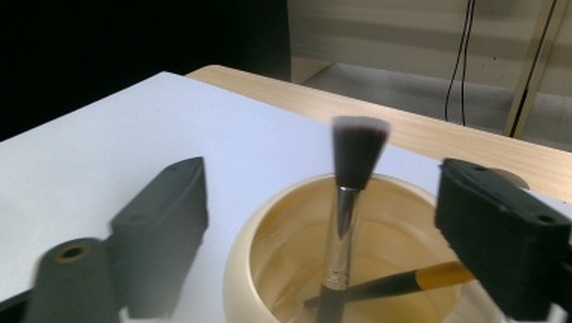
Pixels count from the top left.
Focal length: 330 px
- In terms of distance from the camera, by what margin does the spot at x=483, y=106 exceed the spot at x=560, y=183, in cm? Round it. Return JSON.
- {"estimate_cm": 103}
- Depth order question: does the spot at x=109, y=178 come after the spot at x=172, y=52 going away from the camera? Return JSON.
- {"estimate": false}
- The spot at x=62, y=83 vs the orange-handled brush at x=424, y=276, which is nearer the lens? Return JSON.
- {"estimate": "orange-handled brush at x=424, y=276"}
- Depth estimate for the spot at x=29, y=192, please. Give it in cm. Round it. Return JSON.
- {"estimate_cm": 35}
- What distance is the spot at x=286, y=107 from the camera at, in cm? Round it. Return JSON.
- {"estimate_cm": 47}
